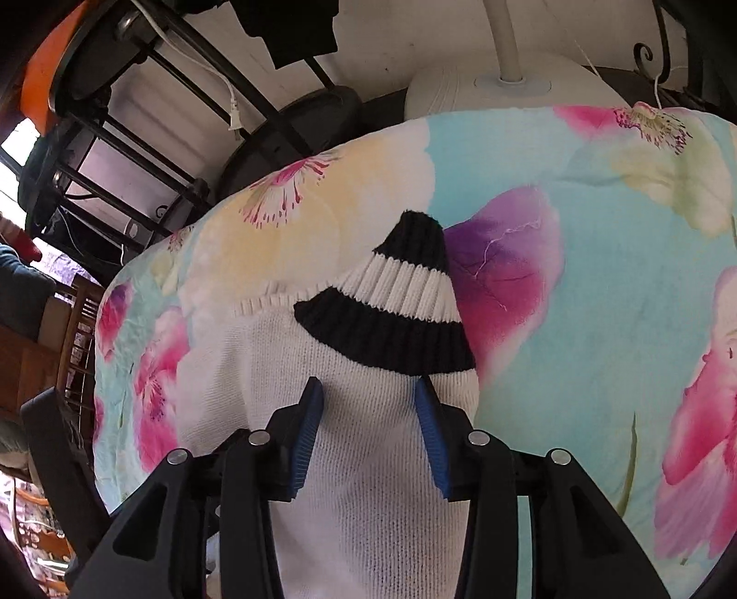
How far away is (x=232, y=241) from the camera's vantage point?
8.97 inches

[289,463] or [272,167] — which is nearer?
[289,463]

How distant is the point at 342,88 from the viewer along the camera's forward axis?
41.4 centimetres

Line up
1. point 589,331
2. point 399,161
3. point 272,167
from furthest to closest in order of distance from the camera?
1. point 272,167
2. point 399,161
3. point 589,331

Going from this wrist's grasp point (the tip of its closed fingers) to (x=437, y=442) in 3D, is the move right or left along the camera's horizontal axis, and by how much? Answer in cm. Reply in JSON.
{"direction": "right", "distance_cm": 2.0}

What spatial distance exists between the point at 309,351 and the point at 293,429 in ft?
0.16

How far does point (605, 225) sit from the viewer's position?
0.11m

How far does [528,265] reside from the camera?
0.13 m

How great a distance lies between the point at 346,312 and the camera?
0.408ft

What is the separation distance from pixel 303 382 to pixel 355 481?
50 millimetres

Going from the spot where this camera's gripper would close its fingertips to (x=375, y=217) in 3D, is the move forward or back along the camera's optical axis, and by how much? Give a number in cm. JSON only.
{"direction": "forward", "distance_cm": 4.5}

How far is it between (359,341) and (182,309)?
0.23 m

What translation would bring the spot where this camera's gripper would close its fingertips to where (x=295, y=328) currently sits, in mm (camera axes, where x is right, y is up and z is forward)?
(-37, 29, 3)

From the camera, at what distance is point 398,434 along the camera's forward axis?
0.345ft

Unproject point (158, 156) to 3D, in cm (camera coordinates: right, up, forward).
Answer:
(-57.1, 42.0, 51.3)

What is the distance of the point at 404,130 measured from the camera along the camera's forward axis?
0.18 meters

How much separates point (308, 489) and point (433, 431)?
2.44 inches

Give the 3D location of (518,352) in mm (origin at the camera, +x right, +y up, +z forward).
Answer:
(72, -19, 124)

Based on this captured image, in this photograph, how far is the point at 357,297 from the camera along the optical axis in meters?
0.12

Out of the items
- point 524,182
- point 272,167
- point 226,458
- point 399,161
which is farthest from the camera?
point 272,167

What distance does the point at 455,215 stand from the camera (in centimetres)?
15.4

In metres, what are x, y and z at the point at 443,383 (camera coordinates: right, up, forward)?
(0.030, -0.029, 0.113)

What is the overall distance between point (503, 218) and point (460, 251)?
0.106 ft

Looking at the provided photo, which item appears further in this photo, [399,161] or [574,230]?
[399,161]

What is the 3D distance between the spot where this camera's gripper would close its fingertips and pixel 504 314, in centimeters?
7.5

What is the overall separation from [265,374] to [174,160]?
904 mm

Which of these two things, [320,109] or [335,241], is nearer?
[335,241]
